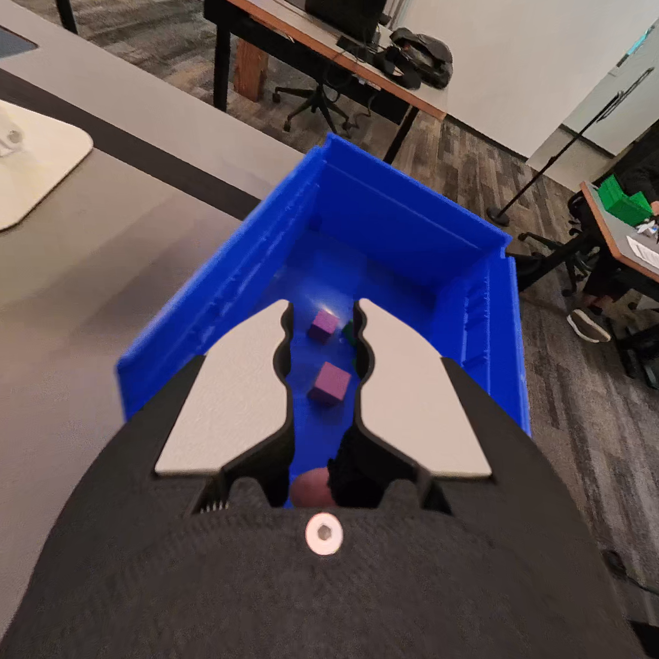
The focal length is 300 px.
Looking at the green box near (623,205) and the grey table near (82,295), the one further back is the green box.
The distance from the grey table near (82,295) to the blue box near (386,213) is 28.9 cm.
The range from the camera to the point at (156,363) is 15.2 cm.
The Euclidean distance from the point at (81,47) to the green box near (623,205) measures 237.1 cm.
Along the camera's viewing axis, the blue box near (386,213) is 32.7 cm out.
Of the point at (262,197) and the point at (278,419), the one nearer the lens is the point at (278,419).
